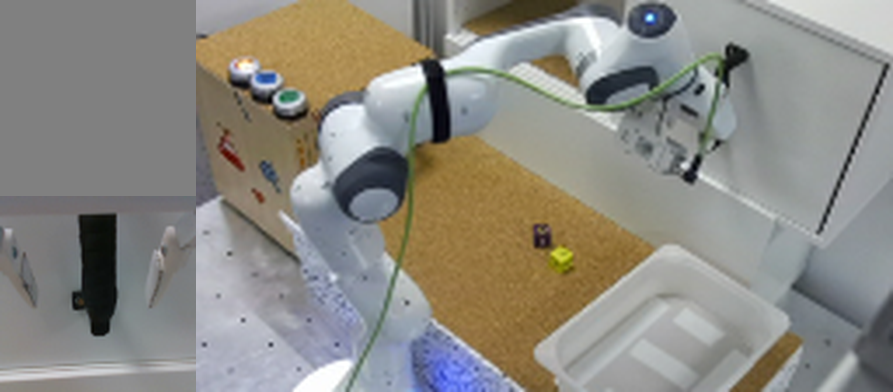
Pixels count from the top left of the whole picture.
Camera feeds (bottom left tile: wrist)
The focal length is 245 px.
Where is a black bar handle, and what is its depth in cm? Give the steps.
Location: (99, 269)
Edge pixels: (83, 275), (115, 275)
Size in the image = 115 − 83 = 32 px
Real size ≈ 2.6 cm
Depth = focal length × real size ÷ size in the image = 245 × 2.6 ÷ 32 = 19.9 cm
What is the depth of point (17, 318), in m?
0.288
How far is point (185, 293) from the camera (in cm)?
28.5
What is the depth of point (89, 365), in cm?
32.1
